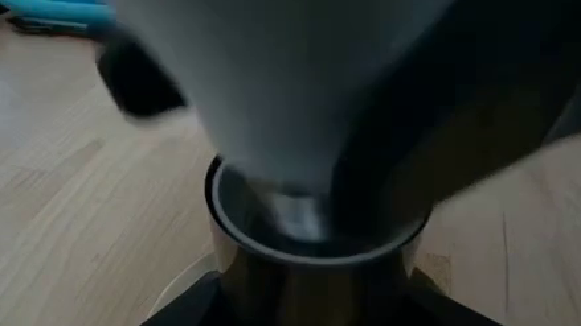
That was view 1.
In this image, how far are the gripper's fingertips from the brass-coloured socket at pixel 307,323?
1.1 in
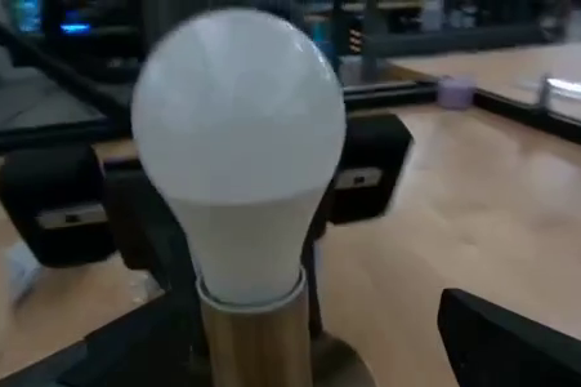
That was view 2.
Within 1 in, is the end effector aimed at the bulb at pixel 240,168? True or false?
false
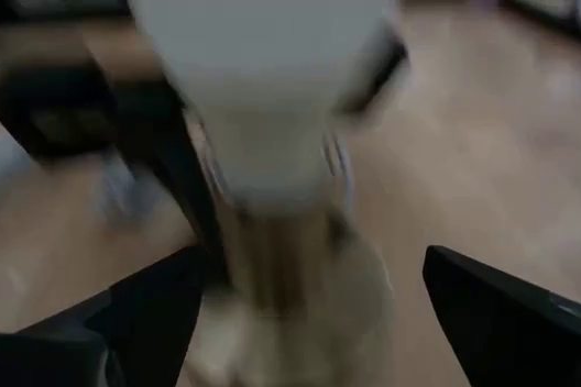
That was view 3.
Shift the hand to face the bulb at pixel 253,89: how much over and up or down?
0.6 in to the left, 2.0 in up
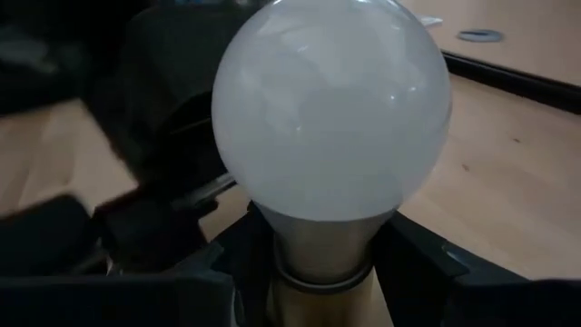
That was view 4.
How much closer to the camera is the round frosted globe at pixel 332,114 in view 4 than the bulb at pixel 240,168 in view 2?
1.6 in
